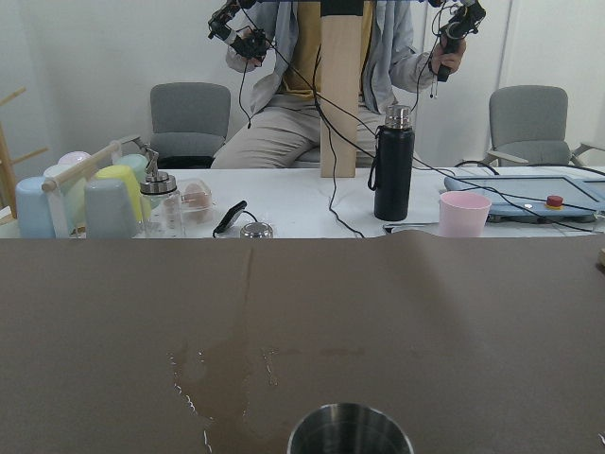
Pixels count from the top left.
Prompt: What is the depth value of the spot at 380,50?
[A] 54.4 inches
[B] 29.3 inches
Response: [A] 54.4 inches

Prompt: I want to know how far the spot at 21,384 is from the spot at 89,35.
[A] 199.0 inches
[B] 18.7 inches
[C] 41.1 inches
[D] 90.5 inches
Response: [D] 90.5 inches

Prompt: Which of these two is further from the camera: the spot at 460,29, the spot at 532,207?
[A] the spot at 460,29
[B] the spot at 532,207
Response: [A] the spot at 460,29

Prompt: From where this photo was taken, how far away is the spot at 209,234?
[A] 15.8 inches
[B] 33.7 inches
Response: [B] 33.7 inches

Prompt: camera to the spot at 21,384 longer than camera to the spot at 333,253?
[A] No
[B] Yes
Response: [A] No

Prompt: Measure how far the spot at 380,50 and the spot at 460,29 are from each other.
[A] 21.5 inches
[B] 7.6 inches
[C] 12.8 inches
[D] 4.5 inches
Response: [C] 12.8 inches

Prompt: How far away does the spot at 89,35 sit from the point where this was shot?
[A] 86.3 inches
[B] 181.4 inches
Response: [A] 86.3 inches

